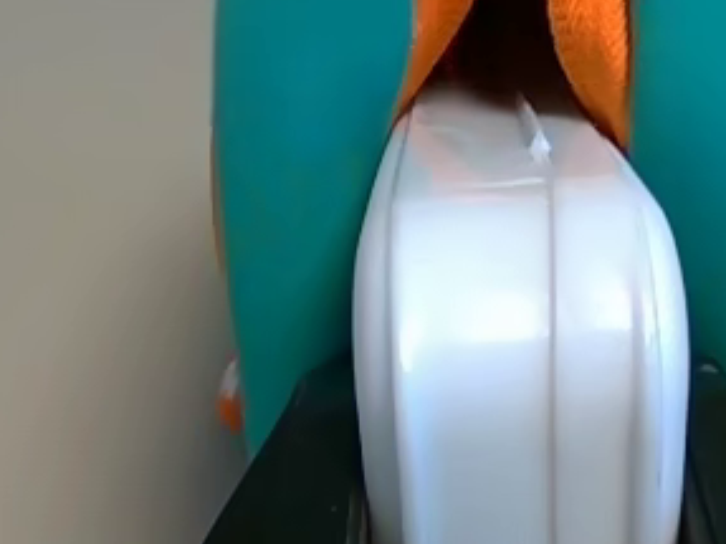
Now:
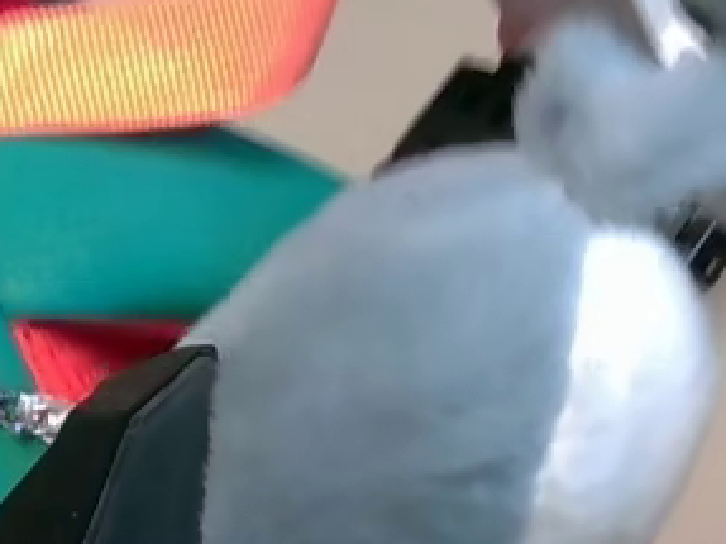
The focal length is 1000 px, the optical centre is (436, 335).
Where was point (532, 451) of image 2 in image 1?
out of view
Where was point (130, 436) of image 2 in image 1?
on the gripper
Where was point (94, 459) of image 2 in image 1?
on the gripper
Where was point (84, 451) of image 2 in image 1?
on the gripper
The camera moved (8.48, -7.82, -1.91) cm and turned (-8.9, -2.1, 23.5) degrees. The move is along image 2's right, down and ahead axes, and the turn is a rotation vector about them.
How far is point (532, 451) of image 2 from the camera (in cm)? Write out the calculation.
Match in image 1: out of view, so can't triangulate
Depth by eye ≈ 10.1 cm
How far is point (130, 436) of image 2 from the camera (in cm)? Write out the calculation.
Match in image 1: it moves with the camera, so can't triangulate
Depth by eye ≈ 9.4 cm
